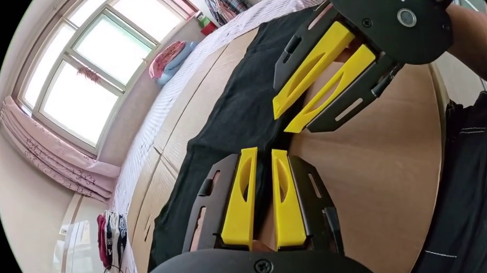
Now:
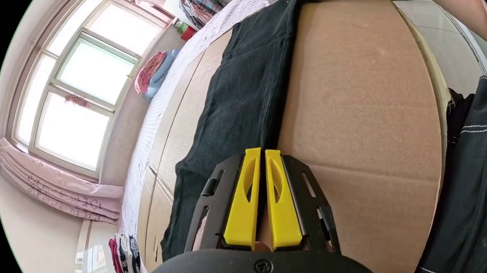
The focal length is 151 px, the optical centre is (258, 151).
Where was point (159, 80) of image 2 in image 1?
[174, 68]
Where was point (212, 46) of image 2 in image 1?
[235, 41]
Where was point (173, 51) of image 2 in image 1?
[192, 43]
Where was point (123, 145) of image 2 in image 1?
[128, 126]
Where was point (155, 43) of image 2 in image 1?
[174, 32]
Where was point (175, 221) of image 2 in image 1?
[175, 196]
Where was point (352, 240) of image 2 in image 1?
[360, 212]
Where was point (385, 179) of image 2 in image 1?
[389, 159]
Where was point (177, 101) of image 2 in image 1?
[192, 88]
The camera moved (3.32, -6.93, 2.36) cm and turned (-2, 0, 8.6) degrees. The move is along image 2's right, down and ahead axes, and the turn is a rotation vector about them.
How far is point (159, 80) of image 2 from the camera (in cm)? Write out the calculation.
Same point in image 1: (174, 68)
Lens distortion: too large to triangulate
Estimated depth ≈ 234.6 cm
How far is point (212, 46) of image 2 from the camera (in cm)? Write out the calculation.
Same point in image 1: (235, 41)
Lens distortion: too large to triangulate
Estimated depth ≈ 91.2 cm
